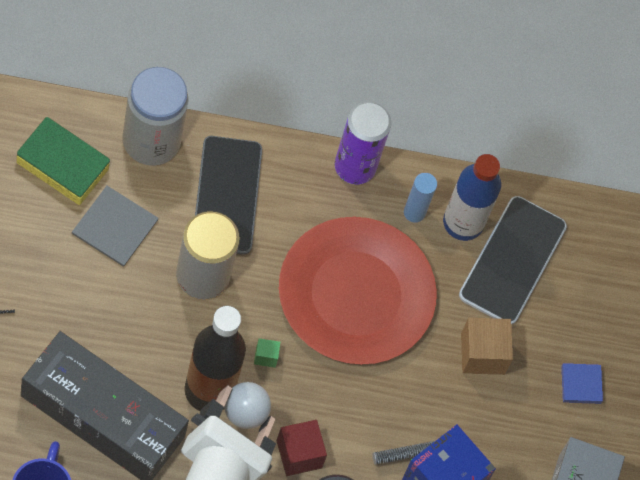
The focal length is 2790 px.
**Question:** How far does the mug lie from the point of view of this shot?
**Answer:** 3.18 m.

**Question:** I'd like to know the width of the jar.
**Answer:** 0.07 m.

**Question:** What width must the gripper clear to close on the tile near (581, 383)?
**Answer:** 0.05 m.

